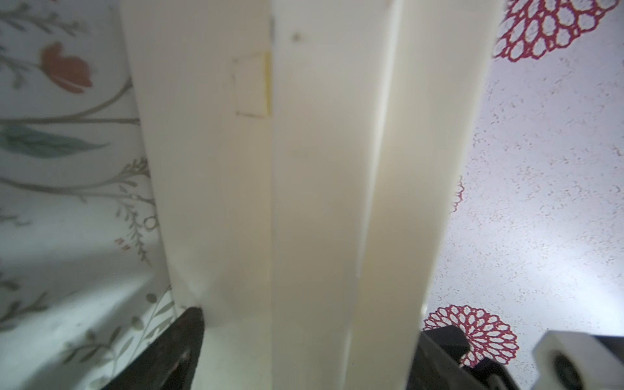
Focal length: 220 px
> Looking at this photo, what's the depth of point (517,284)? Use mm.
507 millimeters
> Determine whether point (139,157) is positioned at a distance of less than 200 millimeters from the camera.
Yep
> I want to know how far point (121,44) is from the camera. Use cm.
7.0 centimeters
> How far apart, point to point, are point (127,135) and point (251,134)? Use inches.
1.9 inches
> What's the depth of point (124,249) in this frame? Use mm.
79 millimeters
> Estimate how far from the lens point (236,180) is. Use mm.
66 millimeters
